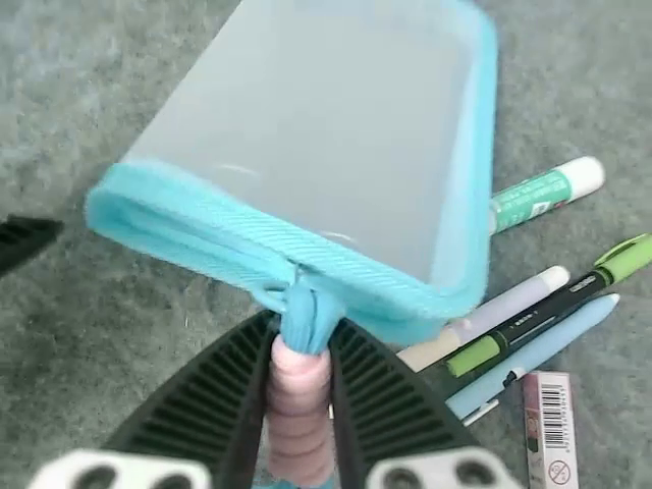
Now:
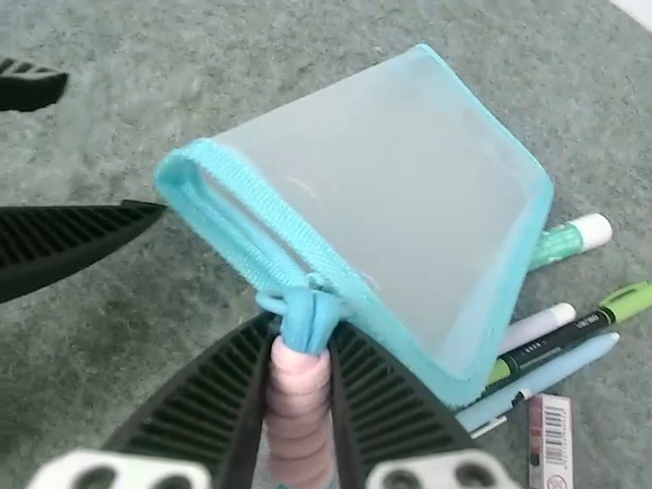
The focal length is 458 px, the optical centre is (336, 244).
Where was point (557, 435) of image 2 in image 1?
[557, 416]
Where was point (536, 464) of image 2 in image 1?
[535, 449]
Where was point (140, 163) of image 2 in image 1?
[53, 148]
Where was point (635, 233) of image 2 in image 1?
[631, 180]
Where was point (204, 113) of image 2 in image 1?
[126, 81]
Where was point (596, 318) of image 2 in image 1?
[592, 279]
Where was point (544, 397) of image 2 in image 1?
[539, 374]
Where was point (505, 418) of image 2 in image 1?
[497, 401]
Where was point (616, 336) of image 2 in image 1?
[616, 298]
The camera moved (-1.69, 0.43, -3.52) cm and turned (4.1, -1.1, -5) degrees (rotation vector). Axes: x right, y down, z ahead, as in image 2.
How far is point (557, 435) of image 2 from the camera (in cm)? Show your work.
Match in image 1: (557, 416)
Lens distortion: small
With the camera's turn undone = (557, 416) rotated by (-4.1, 1.1, 5) degrees = (557, 476)
Parallax in y = 476 - 435 = 41 px
Pixels from centre = 476 - 244 = 232 px
Depth = (focal length * move down - pixels from centre * move ahead) / parallax = (458 * 0.43 - 232 * (-3.52)) / 41 = (196.94 - (-816.64)) / 41 = 1013.58 / 41 = 24.7 cm
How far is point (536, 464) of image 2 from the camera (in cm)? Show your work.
Match in image 1: (535, 449)
Lens distortion: small
With the camera's turn undone = (535, 449) rotated by (-4.1, 1.1, 5) degrees = (532, 510)
Parallax in y = 510 - 464 = 46 px
Pixels from centre = 510 - 244 = 266 px
Depth = (focal length * move down - pixels from centre * move ahead) / parallax = (458 * 0.43 - 266 * (-3.52)) / 46 = (196.94 - (-936.32)) / 46 = 1133.26 / 46 = 24.6 cm
